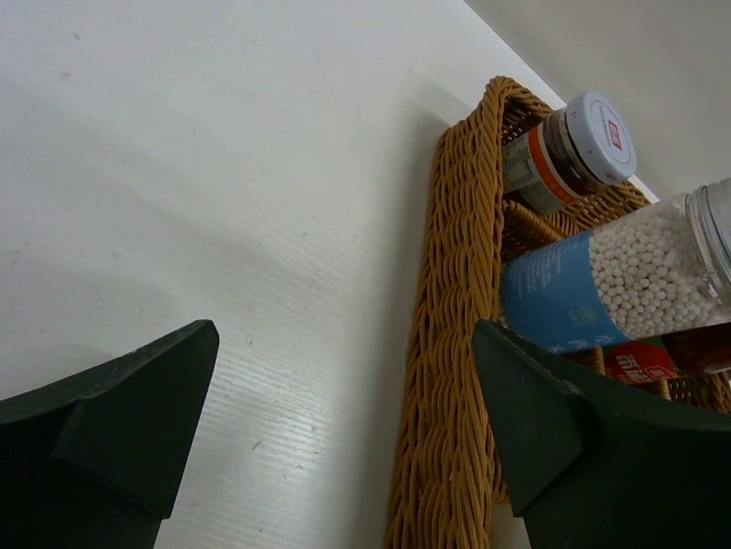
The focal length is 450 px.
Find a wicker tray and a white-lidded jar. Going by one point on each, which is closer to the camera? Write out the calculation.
Wicker tray: pixel (448, 477), depth ≈ 19.1 cm
White-lidded jar: pixel (577, 153), depth ≈ 26.9 cm
Comparison: 19.1 < 26.9
Answer: wicker tray
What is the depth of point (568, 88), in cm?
56.0
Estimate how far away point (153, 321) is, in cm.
18.4
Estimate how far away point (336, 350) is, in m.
0.23
